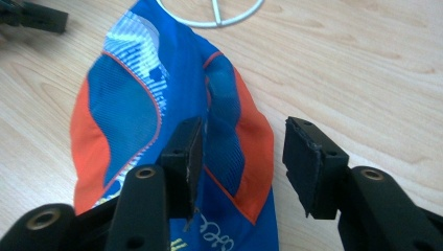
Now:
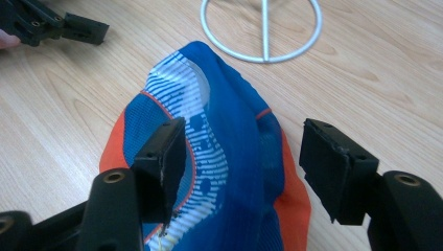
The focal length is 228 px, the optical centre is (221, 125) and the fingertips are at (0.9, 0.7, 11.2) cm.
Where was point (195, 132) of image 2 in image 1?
[156, 82]
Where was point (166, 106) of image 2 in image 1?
[125, 62]
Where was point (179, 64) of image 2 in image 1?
[131, 22]
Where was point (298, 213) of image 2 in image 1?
[260, 141]
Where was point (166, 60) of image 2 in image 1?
[119, 20]
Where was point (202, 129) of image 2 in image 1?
[161, 79]
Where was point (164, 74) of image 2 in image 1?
[119, 35]
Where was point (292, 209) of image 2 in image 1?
[253, 136]
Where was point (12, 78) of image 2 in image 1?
out of view
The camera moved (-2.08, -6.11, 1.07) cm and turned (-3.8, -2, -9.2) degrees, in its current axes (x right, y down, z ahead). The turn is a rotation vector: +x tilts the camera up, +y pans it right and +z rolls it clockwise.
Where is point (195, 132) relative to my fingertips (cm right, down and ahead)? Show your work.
In image 1: (156, 82)
Lens distortion: small
Without the rotation = (156, 82) rotated by (3.8, 2, 9.2) degrees = (172, 57)
Disparity in y = 57 - 132 = -75 px
Pixels from centre = 57 - 125 = -68 px
Depth = (focal length * move down - pixels from centre * move ahead) / disparity = (228 * (-6.11) - (-68) * 1.07) / (-75) = (-1393.08 - (-72.76)) / (-75) = -1320.32 / (-75) = 17.6 cm
Right of the camera = (x - centre x) * depth / focal length = (195 - 221) * 17.6 / 228 = -2.0 cm
Down from the camera = (y - centre y) * depth / focal length = (132 - 125) * 17.6 / 228 = 0.5 cm
From the fingertips = (right, down, depth) - fingertips = (-2.0, 0.5, 17.6) - (0.9, 0.7, 11.2) = (-2.9, -0.2, 6.4) cm
Between the fingers? no
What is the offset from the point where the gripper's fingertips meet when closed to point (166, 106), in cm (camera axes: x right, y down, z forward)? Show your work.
In image 1: (125, 62)
Lens distortion: small
Without the rotation = (125, 62) rotated by (3.8, 2, 9.2) degrees = (145, 32)
Disparity in y = 32 - 106 = -74 px
Pixels from centre = 32 - 125 = -93 px
Depth = (focal length * move down - pixels from centre * move ahead) / disparity = (228 * (-6.11) - (-93) * 1.07) / (-74) = (-1393.08 - (-99.51)) / (-74) = -1293.57 / (-74) = 17.5 cm
Right of the camera = (x - centre x) * depth / focal length = (166 - 221) * 17.5 / 228 = -4.2 cm
Down from the camera = (y - centre y) * depth / focal length = (106 - 125) * 17.5 / 228 = -1.5 cm
From the fingertips = (right, down, depth) - fingertips = (-4.2, -1.5, 17.5) - (0.9, 0.7, 11.2) = (-5.1, -2.2, 6.3) cm
Between the fingers? no
